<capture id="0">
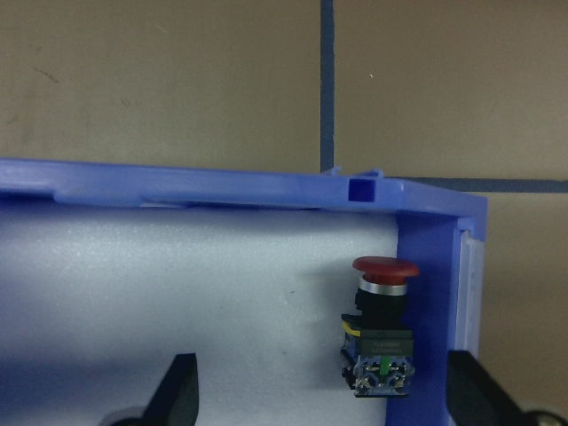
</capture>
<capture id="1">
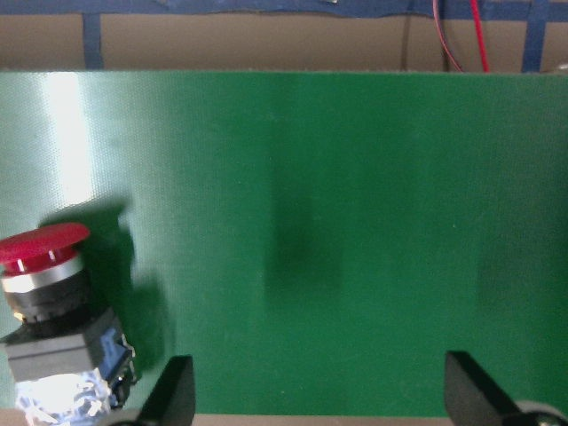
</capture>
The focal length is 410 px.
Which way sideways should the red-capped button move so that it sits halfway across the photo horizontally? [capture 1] right
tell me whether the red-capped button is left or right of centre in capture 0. right
